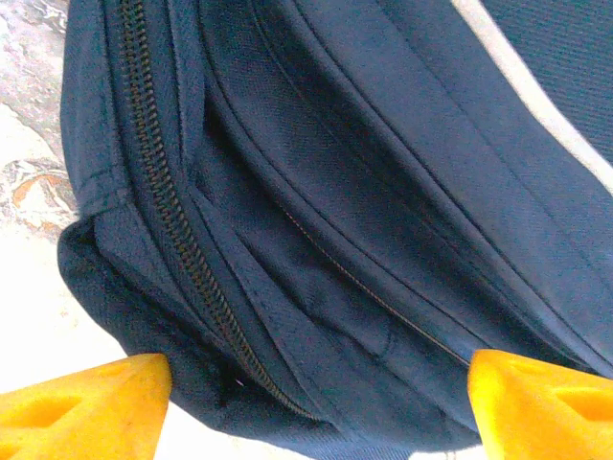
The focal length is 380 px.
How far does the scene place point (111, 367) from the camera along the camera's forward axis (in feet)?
0.268

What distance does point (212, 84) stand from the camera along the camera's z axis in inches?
3.88

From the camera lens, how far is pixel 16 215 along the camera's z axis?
11.8 centimetres

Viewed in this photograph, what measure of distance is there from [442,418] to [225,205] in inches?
4.19

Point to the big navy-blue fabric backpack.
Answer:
[383, 192]

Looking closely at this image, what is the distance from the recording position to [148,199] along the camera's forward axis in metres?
0.083

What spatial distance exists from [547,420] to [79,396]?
3.29 inches

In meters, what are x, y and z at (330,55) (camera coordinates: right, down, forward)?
(0.008, -0.049, 0.105)

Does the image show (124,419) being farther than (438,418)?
No

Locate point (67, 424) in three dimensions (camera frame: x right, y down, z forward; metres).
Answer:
(-0.039, 0.032, 0.061)

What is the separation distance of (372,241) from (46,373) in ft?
0.389

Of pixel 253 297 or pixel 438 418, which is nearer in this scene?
pixel 253 297

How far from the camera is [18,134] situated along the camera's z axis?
0.117m

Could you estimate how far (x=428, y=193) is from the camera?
0.401ft

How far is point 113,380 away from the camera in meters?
0.075

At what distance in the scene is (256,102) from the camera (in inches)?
4.11
